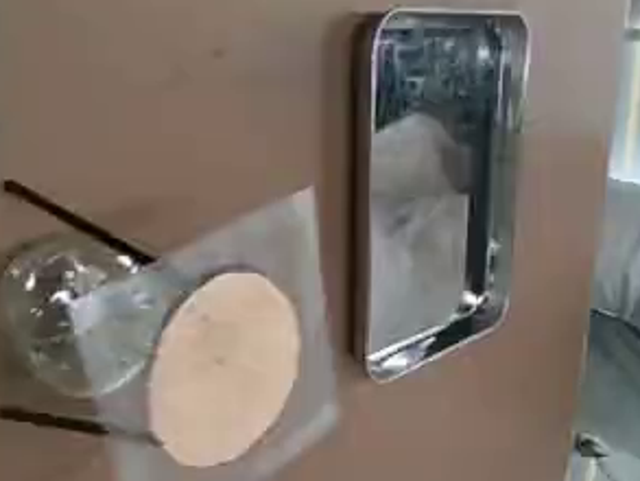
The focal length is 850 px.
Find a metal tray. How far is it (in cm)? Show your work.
Position in the image: (444, 73)
Opposite edges: (442, 12), (442, 353)
Size in the image = 353 - 12 = 341 px
True size ≈ 26.4 cm
Distance = focal length * true size / size in the image = 850 * 26.4 / 341 = 65.8 cm
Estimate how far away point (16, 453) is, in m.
0.428
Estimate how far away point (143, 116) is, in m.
0.441
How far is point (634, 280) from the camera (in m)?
1.059
